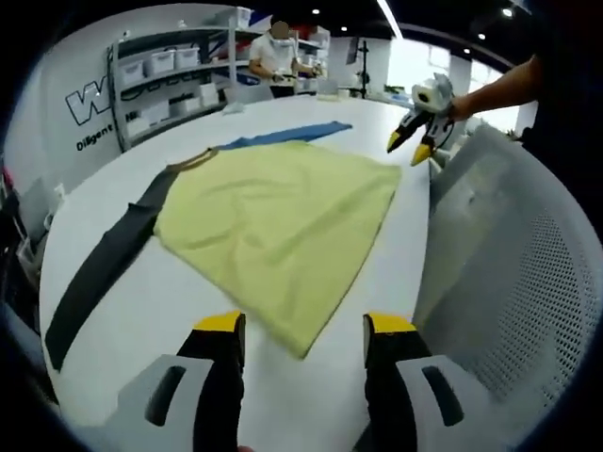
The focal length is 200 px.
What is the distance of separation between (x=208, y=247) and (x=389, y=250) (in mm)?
197

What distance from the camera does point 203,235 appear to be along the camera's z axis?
0.698 ft

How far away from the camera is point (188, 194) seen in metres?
0.283

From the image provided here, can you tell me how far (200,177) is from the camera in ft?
1.070

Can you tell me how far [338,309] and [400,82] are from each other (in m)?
5.910

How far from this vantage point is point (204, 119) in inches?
35.13

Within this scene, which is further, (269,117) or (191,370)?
(269,117)

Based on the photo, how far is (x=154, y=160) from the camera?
1.472 feet

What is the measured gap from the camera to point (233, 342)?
0.240 feet

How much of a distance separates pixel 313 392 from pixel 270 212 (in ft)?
0.661

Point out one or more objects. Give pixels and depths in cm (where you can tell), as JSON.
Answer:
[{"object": "standing person", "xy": [275, 56], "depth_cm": 126.3}, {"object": "white table", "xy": [141, 311]}]

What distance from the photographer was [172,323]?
0.440 feet

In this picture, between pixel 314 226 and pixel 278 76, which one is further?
pixel 278 76

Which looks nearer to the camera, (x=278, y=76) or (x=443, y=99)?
(x=443, y=99)

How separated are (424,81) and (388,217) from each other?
0.290 metres

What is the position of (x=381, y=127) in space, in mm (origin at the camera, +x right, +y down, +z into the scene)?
(283, -364, 646)

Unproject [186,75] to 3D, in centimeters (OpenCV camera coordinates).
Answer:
(-165.9, -208.1, 182.1)

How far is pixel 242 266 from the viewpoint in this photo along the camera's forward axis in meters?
0.184
